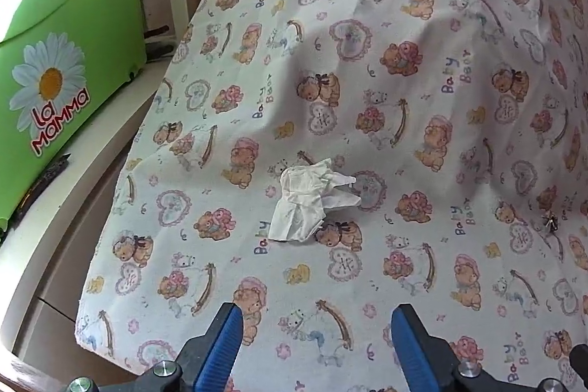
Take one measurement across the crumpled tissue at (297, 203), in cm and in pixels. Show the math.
Real size ≈ 6.7 cm
Opposite edges: (270, 223), (340, 173)
Size in the image = √((340 − 270)² + (223 − 173)²) = 86 px
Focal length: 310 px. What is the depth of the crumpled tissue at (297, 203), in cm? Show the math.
Distance from the camera = focal length × real size / size in the image = 310 × 6.7 / 86 = 24.2 cm
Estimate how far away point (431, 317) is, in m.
0.202
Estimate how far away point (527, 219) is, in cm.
25.5
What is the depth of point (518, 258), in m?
0.232
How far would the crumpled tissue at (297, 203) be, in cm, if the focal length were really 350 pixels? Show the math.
Distance from the camera = focal length × real size / size in the image = 350 × 6.7 / 86 = 27.3 cm
